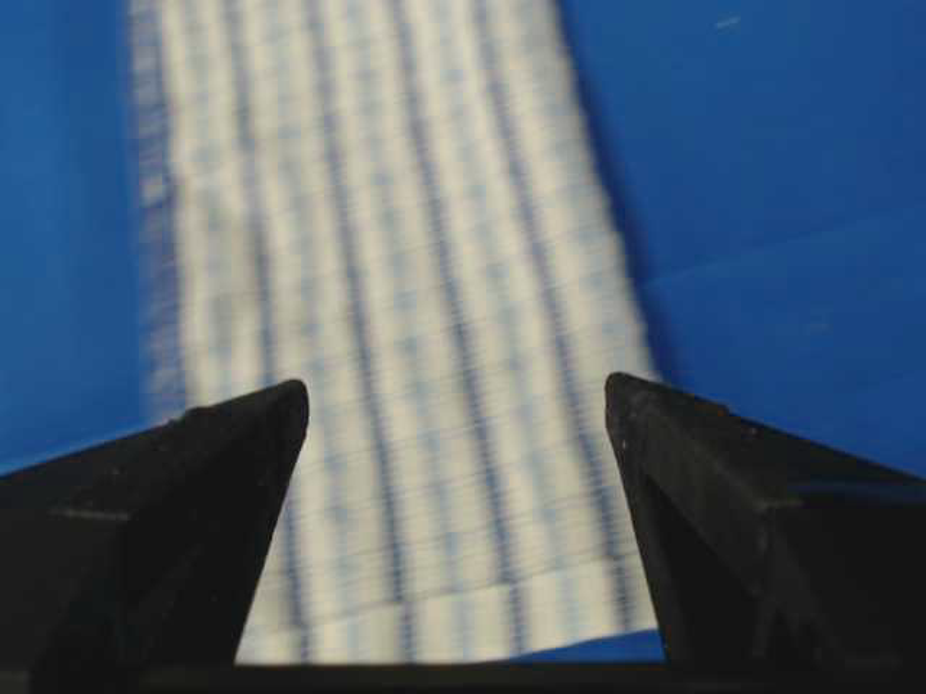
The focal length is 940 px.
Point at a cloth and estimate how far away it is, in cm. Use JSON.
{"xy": [378, 224], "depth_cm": 26.2}
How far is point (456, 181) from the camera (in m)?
0.261
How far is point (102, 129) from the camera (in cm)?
29.6
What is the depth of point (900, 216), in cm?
23.0
